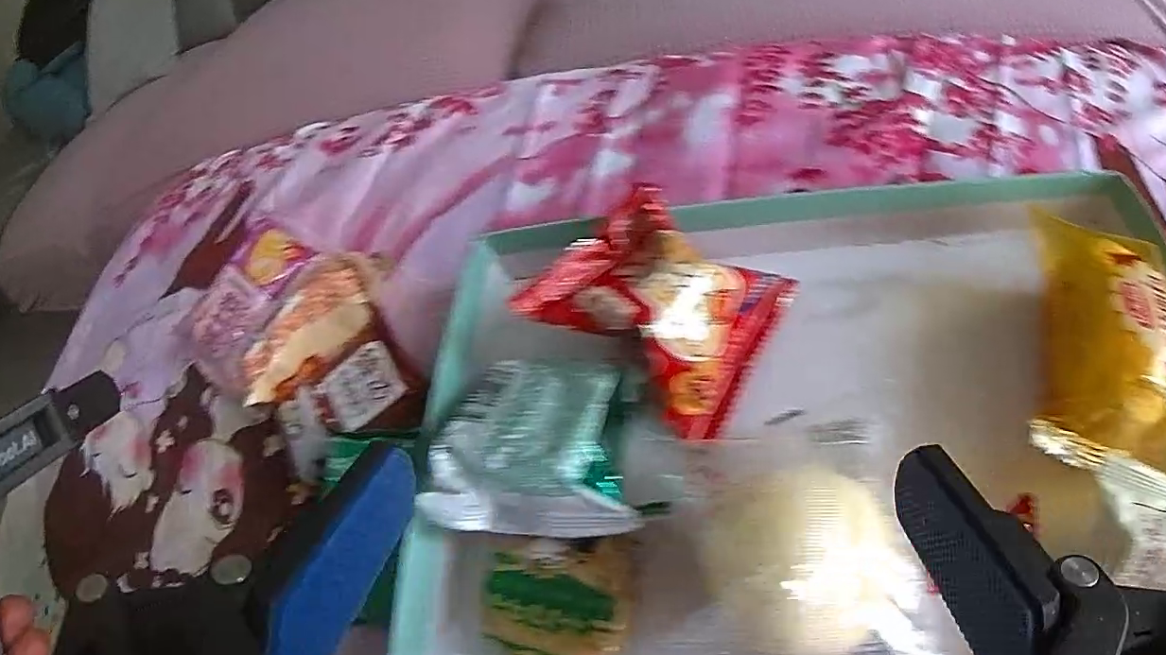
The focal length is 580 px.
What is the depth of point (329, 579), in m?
0.070
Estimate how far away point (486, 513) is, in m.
0.165
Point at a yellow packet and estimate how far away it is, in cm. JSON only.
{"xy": [1120, 379], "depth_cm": 12.9}
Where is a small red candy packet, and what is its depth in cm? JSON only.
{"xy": [704, 319], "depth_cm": 18.7}
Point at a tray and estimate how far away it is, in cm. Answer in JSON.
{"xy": [920, 289], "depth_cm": 21.4}
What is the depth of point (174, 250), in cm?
35.2
